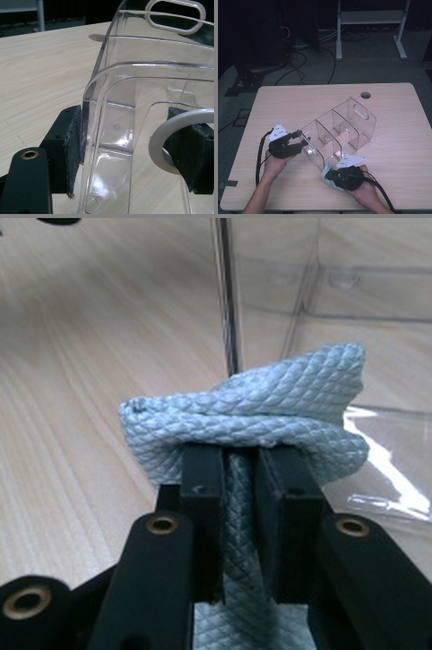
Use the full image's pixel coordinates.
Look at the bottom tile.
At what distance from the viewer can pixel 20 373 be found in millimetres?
207

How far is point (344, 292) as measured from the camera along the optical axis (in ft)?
0.68

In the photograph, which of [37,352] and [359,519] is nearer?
[359,519]

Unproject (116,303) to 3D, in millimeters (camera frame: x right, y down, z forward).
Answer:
(-60, -79, 233)

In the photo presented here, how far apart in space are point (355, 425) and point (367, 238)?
5.50 inches

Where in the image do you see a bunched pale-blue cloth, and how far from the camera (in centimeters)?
(247, 422), 9.1 centimeters

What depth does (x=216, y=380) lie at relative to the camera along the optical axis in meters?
0.18

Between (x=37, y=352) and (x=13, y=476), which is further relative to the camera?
(x=37, y=352)

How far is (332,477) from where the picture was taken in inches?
4.11

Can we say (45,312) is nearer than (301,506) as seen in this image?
No

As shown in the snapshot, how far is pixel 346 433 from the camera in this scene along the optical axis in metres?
0.10

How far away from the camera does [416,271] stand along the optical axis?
20.9 centimetres

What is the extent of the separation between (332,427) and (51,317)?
0.20m

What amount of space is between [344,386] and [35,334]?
0.638ft

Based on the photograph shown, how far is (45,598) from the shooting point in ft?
0.18

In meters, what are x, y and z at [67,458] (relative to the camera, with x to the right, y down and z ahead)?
(-0.065, 0.011, 0.168)

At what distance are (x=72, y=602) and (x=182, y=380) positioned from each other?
0.456ft

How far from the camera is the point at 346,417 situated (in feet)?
0.53
